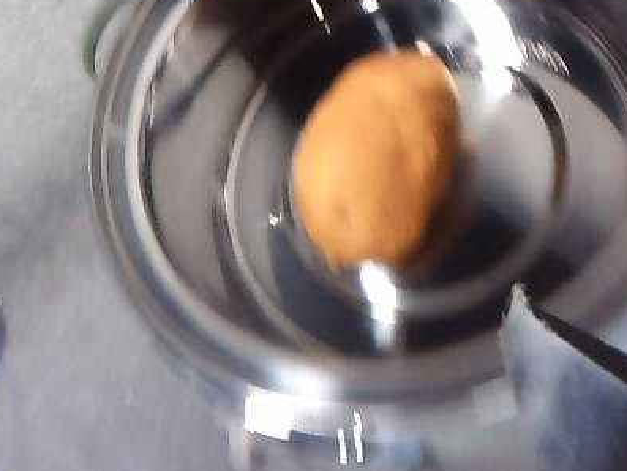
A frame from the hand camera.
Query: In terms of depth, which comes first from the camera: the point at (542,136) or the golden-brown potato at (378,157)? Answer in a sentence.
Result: In the comparison between the point at (542,136) and the golden-brown potato at (378,157), the closer to the camera is the golden-brown potato at (378,157).
